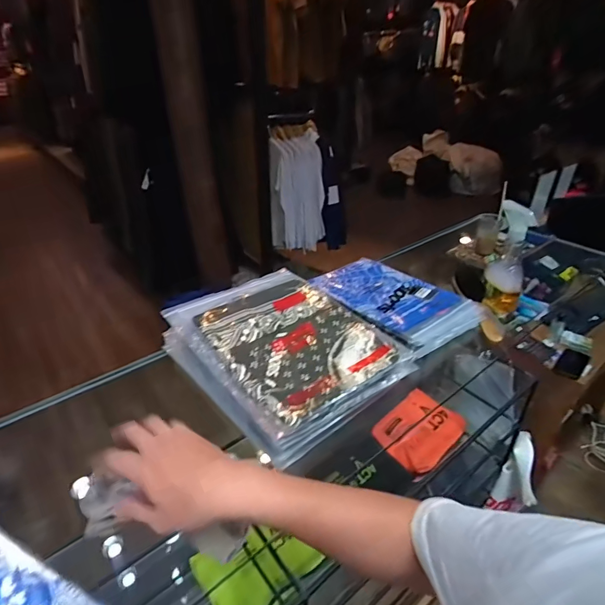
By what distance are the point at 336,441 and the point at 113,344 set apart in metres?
1.874

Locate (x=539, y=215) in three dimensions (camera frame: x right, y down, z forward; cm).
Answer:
(95.7, -35.0, 165.5)

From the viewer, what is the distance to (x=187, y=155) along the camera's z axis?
2.317 metres

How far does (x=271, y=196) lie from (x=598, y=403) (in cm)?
226.9

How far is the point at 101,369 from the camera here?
7.784ft

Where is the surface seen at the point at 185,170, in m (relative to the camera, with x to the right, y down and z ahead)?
(-0.671, -0.758, 2.356)

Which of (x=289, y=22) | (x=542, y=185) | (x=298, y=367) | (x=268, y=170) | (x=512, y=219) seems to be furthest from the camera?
(x=268, y=170)

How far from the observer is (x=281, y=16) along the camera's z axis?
2.088 meters

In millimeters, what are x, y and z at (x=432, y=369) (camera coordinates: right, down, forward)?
(478, 245, 1505)

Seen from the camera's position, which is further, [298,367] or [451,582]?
[298,367]

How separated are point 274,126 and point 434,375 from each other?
1.843m

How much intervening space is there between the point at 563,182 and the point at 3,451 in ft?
8.695

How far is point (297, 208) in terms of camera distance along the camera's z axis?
281.0cm

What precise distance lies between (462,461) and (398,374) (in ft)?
3.157

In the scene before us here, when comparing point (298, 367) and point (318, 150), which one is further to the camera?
point (318, 150)

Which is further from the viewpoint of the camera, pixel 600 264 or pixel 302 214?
pixel 302 214

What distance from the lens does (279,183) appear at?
270.1 cm

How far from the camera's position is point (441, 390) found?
1513 mm

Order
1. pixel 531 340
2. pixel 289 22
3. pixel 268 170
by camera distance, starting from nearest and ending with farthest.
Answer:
pixel 531 340 < pixel 289 22 < pixel 268 170

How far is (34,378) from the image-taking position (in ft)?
7.528

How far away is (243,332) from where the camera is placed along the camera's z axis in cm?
68.5

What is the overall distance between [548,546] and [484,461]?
1.278m

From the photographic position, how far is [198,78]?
213.0 centimetres
